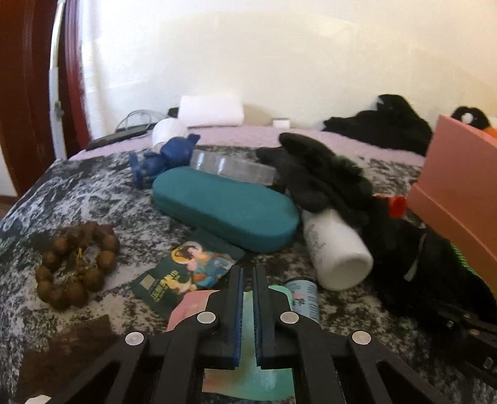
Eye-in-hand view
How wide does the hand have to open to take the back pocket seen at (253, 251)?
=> This photo doesn't show any back pocket.
